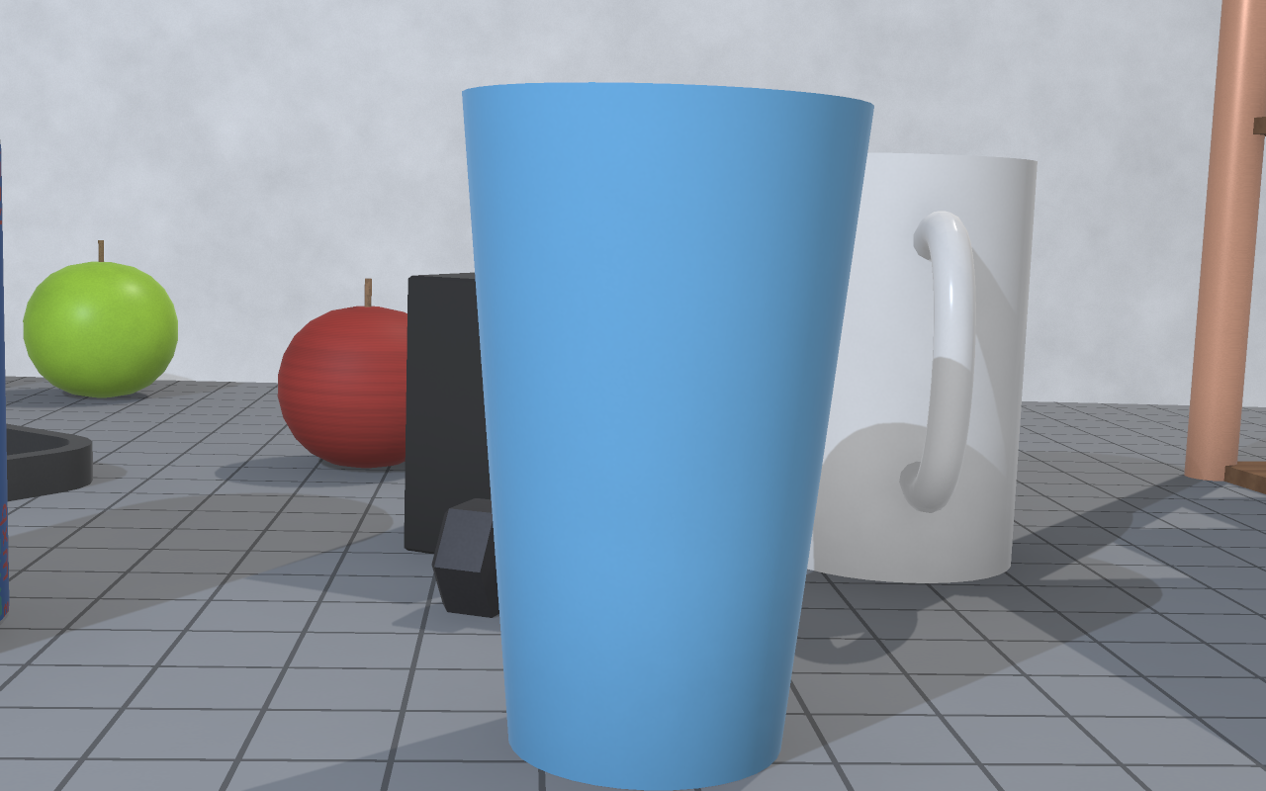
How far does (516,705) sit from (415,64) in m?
0.764

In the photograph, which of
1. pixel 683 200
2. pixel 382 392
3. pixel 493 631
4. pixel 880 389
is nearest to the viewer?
pixel 683 200

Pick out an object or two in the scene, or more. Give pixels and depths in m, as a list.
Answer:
- mug (893, 373): 0.391 m

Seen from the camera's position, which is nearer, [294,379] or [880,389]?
[880,389]

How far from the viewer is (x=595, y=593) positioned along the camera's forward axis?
0.243m

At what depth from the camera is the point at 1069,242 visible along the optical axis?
1.011m

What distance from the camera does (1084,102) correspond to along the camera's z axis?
1000 millimetres

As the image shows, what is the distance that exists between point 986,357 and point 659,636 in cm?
18.2

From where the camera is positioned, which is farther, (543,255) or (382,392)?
(382,392)

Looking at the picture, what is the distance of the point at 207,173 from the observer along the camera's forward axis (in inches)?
37.97

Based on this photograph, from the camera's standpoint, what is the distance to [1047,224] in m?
1.009

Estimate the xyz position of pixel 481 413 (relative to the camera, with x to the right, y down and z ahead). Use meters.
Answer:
(-0.041, 0.005, 0.400)

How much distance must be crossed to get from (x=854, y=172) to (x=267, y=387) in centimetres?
56.5

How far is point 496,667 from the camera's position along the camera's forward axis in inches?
12.28

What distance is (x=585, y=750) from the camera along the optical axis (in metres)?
0.250

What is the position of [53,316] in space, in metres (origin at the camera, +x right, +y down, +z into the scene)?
(-0.260, -0.035, 0.671)

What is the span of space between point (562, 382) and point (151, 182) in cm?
79.5

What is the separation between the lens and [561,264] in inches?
9.22
